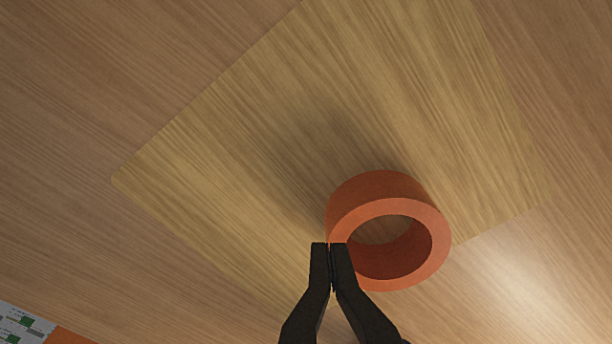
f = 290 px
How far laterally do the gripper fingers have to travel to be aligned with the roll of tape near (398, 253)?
Right by 8.3 centimeters.
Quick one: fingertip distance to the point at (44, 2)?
About 26.7 centimeters.
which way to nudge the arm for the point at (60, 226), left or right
Left.
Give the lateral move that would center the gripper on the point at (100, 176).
Left by 20.7 centimeters.
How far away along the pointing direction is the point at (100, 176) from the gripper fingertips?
About 13.3 centimeters.
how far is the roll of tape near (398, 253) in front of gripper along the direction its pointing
About 10.6 centimeters.
